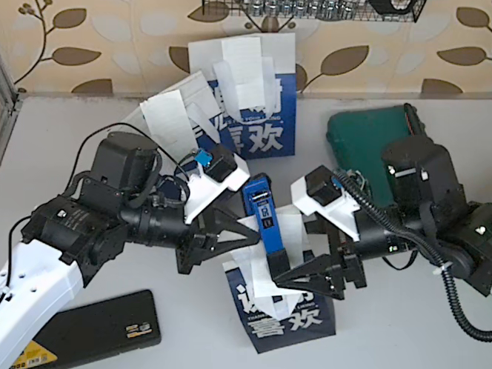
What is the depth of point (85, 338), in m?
0.872
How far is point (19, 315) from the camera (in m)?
0.467
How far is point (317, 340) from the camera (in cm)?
80.6
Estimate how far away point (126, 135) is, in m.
0.598
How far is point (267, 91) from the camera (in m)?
1.020
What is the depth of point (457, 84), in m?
1.247
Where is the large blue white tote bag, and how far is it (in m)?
(256, 134), 1.064 m
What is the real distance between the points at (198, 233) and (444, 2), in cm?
74.4
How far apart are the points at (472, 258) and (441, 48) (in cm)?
74.2
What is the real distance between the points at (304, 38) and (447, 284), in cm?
69.5
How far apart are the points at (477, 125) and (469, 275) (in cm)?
73.2
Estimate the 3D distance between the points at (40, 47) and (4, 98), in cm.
16.8
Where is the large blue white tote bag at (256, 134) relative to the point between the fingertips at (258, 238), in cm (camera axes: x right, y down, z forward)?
1.1, -14.1, 38.4
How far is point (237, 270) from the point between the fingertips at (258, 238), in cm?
7.6
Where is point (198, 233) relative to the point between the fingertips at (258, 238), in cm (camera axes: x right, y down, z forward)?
-7.1, -1.8, -7.8
